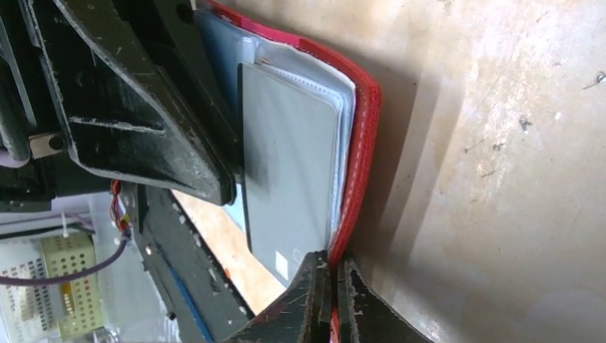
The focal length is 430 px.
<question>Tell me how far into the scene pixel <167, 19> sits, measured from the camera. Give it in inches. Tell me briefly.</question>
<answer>Pixel <167, 19> sits 7 inches from the camera.</answer>
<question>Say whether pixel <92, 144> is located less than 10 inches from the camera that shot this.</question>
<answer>yes</answer>
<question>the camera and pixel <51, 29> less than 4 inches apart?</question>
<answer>no</answer>
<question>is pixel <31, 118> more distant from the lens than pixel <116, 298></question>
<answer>no</answer>
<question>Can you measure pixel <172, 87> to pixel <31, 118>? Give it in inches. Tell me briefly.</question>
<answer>Straight-line distance, pixel <172, 87> to pixel <31, 118>: 3 inches.</answer>
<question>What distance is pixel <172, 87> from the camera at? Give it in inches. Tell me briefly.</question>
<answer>From the viewpoint of this photo, pixel <172, 87> is 7 inches away.</answer>
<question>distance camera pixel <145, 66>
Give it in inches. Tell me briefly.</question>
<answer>In camera coordinates, pixel <145, 66> has a depth of 7 inches.</answer>
